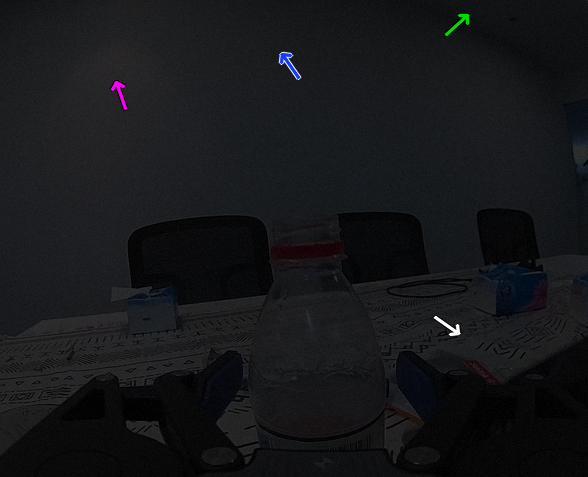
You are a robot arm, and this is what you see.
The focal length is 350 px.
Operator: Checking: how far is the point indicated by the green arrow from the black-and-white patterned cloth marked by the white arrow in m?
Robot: 2.93 metres
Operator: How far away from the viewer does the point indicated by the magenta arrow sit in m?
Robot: 1.50 metres
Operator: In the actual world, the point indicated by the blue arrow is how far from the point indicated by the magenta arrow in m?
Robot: 0.92 metres
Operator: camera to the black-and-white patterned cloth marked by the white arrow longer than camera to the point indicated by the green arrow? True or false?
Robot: false
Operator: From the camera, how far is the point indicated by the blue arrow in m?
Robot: 1.77 metres
